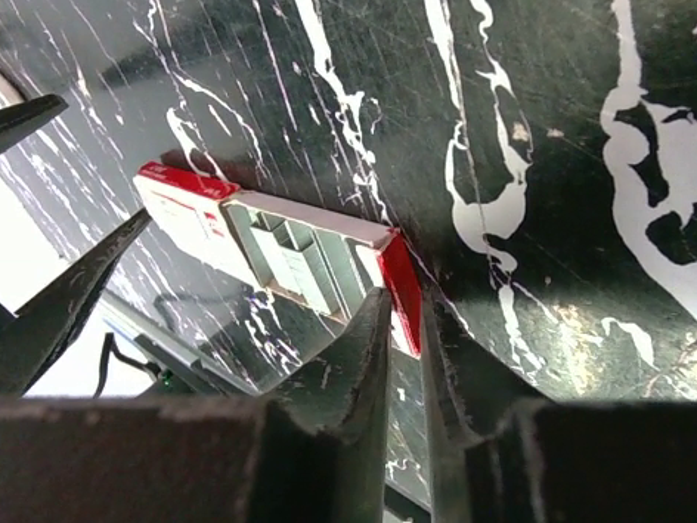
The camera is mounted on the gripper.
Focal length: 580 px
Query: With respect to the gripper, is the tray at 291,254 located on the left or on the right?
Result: Left
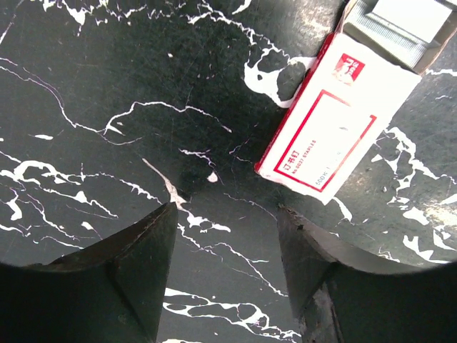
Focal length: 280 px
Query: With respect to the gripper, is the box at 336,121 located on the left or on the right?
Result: Right
